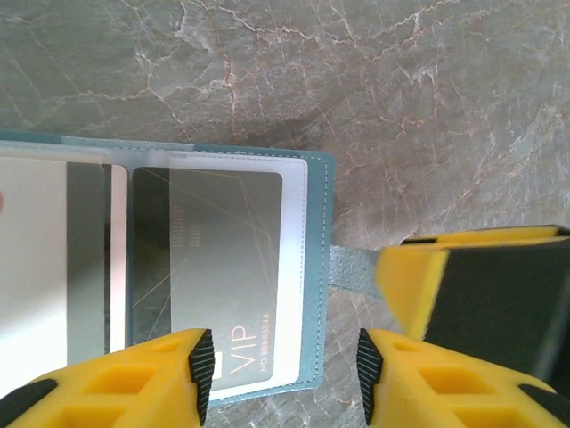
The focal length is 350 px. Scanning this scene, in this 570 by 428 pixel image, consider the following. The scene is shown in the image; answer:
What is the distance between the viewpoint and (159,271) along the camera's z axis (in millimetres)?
123

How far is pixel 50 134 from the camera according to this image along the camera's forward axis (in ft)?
0.368

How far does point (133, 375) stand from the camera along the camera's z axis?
7.1 centimetres

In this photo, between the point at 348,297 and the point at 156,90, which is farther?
the point at 348,297

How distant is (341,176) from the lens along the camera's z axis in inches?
7.17

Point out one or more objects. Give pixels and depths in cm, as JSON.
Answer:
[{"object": "card holder", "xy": [320, 268], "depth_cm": 15.0}, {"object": "pale credit card", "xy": [36, 259], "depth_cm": 10.6}, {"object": "grey credit card", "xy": [215, 268], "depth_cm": 13.0}]

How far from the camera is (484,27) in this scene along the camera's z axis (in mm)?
233

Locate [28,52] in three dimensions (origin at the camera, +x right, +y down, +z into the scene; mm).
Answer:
(-78, -50, 107)

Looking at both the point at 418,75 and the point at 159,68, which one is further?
the point at 418,75

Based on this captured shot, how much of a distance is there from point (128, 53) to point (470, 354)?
0.150m

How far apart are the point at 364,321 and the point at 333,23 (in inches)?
6.37

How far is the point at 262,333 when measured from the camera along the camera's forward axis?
0.140m

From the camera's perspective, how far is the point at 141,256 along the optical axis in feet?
0.394

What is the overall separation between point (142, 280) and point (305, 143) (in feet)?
0.311

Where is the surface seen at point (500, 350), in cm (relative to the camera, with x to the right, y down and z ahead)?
(6.5, 4.0, 10.2)

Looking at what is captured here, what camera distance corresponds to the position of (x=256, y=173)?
0.132m

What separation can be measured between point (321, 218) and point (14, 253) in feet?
0.348

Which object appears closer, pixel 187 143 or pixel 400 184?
pixel 187 143
